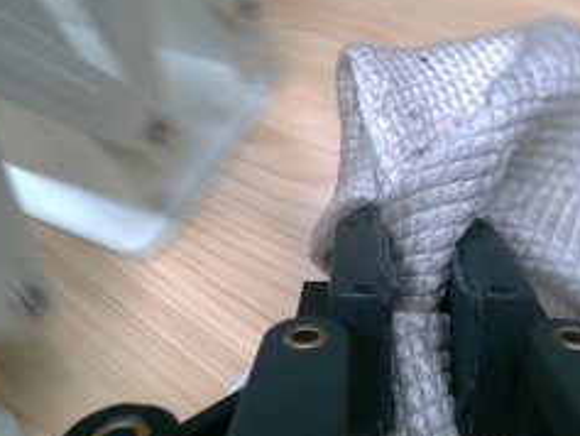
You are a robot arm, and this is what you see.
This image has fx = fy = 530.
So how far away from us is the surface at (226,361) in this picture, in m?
0.147
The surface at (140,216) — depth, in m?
0.181
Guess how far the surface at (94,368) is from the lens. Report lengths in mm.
156
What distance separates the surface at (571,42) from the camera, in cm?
9.2
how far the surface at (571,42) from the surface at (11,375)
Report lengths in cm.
16.5
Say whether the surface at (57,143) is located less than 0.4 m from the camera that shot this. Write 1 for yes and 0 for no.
1
